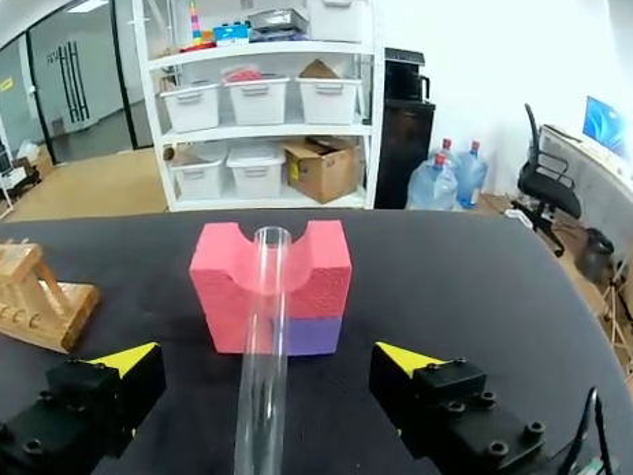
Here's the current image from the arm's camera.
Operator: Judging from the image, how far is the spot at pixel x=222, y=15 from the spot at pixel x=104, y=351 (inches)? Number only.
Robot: 74.8
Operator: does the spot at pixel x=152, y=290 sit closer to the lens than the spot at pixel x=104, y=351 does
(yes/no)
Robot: No
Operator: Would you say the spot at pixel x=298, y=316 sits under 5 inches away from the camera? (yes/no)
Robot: No
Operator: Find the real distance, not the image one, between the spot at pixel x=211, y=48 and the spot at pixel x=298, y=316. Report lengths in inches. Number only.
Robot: 54.1
